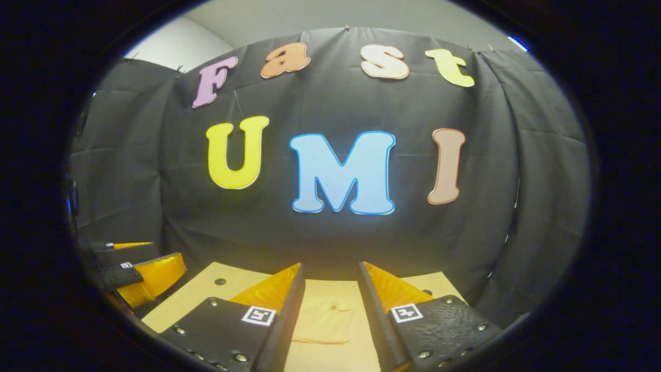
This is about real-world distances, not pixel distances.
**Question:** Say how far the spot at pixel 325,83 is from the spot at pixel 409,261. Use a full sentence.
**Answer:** Going straight from the spot at pixel 325,83 to the spot at pixel 409,261 covers 41.8 inches.

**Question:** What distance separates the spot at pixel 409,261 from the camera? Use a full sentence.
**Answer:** The scene depth at the spot at pixel 409,261 is 29.1 inches.

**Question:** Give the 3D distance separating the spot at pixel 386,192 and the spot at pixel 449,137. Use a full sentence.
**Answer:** The distance from the spot at pixel 386,192 to the spot at pixel 449,137 is 17.1 inches.

